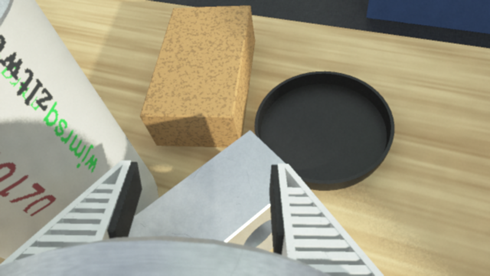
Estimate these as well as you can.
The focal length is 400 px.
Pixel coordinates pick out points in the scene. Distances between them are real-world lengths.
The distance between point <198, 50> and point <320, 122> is 73 mm.
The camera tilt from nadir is 34 degrees.
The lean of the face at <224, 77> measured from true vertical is 90 degrees.
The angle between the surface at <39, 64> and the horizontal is 90 degrees.
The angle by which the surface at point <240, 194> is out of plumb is 90 degrees.
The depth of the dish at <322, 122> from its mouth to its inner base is 7 mm.
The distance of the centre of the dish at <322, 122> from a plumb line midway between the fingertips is 71 mm.
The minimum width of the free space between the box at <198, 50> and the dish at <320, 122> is 7 mm.
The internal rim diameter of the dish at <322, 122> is 63 mm.
